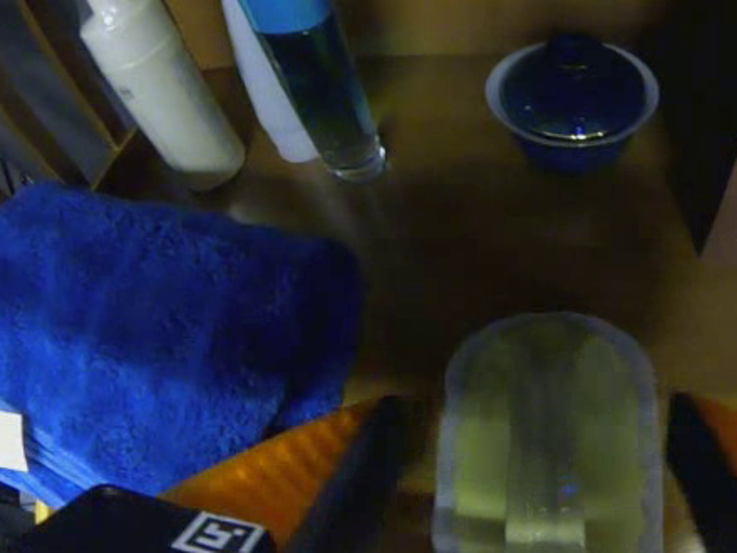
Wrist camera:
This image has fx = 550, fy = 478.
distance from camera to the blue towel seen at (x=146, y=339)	7.4 in
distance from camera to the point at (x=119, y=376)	7.2 in
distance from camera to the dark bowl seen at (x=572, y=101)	8.0 in
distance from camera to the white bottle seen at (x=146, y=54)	9.0 in
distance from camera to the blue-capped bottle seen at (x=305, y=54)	8.0 in
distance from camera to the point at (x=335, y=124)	9.8 in
